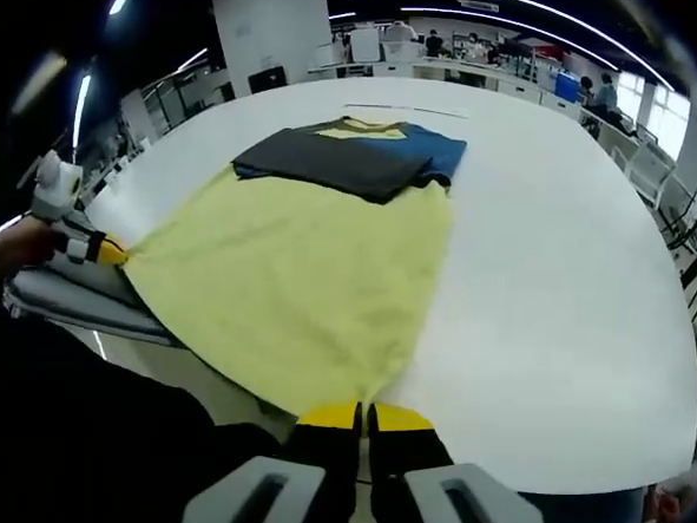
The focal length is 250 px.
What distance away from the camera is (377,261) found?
169 mm

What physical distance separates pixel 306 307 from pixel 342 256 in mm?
47

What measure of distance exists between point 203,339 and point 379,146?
0.302 m

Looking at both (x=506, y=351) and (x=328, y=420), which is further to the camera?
(x=506, y=351)

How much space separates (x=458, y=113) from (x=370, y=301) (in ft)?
1.664

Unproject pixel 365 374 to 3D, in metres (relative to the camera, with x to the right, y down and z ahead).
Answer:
(0.008, 0.059, 0.119)

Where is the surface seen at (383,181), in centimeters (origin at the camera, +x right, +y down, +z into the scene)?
(3.5, -8.3, 24.5)

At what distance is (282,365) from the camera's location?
129 mm

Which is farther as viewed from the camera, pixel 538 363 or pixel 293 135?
pixel 293 135

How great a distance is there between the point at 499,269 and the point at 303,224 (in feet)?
0.537

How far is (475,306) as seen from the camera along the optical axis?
15.0cm

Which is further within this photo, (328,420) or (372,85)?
(372,85)

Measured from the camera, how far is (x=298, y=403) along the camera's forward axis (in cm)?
11.3

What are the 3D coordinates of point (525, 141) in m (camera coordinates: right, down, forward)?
(0.325, -0.239, 0.341)

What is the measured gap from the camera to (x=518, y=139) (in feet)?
1.123

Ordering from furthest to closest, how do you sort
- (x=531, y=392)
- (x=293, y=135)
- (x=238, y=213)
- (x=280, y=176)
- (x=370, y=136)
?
(x=293, y=135)
(x=370, y=136)
(x=280, y=176)
(x=238, y=213)
(x=531, y=392)

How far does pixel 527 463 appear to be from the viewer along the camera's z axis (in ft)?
0.247

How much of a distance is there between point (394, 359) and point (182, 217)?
29.8cm

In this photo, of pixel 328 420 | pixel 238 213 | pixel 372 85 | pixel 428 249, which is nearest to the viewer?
pixel 328 420

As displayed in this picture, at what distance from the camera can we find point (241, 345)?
5.51 inches

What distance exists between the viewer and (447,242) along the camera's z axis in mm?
188

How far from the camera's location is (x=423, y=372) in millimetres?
127

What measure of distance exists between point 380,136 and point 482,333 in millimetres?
315
